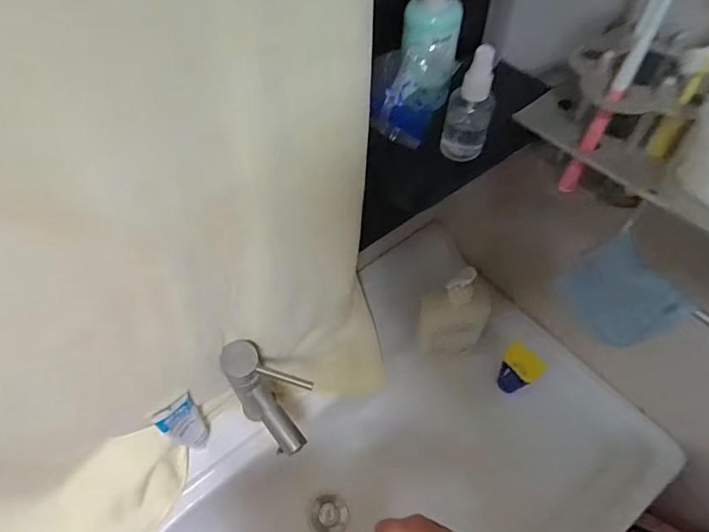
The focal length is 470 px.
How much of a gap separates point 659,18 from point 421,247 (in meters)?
0.540

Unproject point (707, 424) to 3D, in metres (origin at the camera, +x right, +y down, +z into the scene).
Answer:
(0.417, 0.188, 0.592)

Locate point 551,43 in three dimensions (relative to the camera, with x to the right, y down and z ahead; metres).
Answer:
(0.193, -0.220, 0.481)

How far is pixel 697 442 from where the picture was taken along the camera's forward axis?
61.9 centimetres

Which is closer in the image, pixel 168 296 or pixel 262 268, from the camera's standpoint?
pixel 168 296

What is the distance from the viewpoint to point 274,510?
2.399ft

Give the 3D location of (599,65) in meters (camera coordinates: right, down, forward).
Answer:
(0.187, -0.154, 0.378)

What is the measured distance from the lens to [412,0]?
414 mm

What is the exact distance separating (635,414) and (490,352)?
0.646 feet

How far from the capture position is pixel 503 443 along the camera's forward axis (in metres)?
0.724

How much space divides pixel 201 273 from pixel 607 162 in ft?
1.209

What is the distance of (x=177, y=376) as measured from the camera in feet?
1.654

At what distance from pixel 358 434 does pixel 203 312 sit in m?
0.396

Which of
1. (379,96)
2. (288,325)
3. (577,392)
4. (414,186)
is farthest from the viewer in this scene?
(577,392)

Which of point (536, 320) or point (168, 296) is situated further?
point (536, 320)

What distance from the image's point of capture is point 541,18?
1.553 ft

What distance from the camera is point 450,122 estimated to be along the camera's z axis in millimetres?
434

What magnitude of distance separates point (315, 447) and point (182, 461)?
211mm

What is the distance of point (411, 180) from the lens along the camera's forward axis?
49.3 cm

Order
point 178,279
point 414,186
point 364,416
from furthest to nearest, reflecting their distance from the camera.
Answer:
point 364,416
point 414,186
point 178,279

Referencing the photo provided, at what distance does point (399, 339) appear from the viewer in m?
0.764

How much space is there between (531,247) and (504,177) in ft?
0.366

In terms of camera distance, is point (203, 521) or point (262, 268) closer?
point (262, 268)
